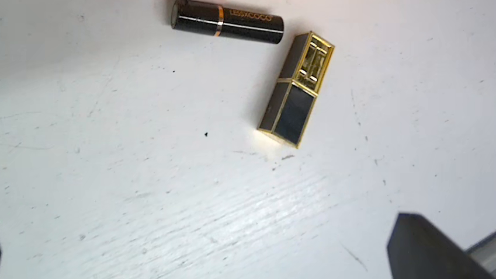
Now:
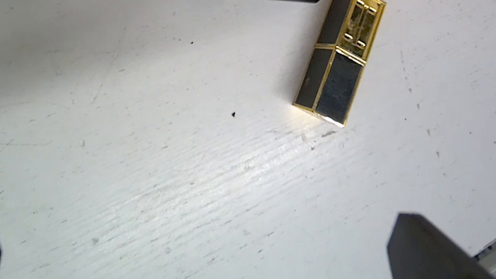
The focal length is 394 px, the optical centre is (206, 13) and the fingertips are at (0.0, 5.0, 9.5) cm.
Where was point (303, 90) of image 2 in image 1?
[266, 117]
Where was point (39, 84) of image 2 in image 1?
[46, 98]
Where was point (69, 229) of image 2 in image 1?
[61, 225]
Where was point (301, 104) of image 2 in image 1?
[264, 128]
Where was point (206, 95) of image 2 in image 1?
[184, 116]
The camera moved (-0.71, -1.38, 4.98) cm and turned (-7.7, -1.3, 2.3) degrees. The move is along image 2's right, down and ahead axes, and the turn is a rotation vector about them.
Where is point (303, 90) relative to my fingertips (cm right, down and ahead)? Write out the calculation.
Match in image 1: (266, 117)
Lens distortion: small, but non-square pixels can throw off triangulation
Depth ≈ 23.2 cm
Right of the camera ≈ 5.7 cm
Down from the camera ≈ 4.3 cm
From the fingertips = (right, down, depth) - fingertips = (5.7, 4.3, 23.2) - (0.0, 5.0, 9.5) = (5.7, -0.7, 13.7) cm
Between the fingers? no
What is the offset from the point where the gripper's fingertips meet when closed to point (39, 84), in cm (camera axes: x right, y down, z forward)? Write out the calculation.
Match in image 1: (46, 98)
Lens distortion: small
Without the rotation = (46, 98) rotated by (7.7, 1.3, -2.3) degrees = (62, 49)
Shift in y = 49 - 84 = -35 px
Pixels from centre = 49 - 13 = 36 px
Depth = (focal length × move down - pixels from centre × move ahead) / shift = (394 × (-1.38) - 36 × 4.98) / (-35) = (-543.72 - 179.28) / (-35) = -723 / (-35) = 20.7 cm
Right of the camera ≈ -8.8 cm
Down from the camera ≈ 3.5 cm
From the fingertips = (right, down, depth) - fingertips = (-8.8, 3.5, 20.7) - (0.0, 5.0, 9.5) = (-8.8, -1.5, 11.2) cm
Between the fingers? no
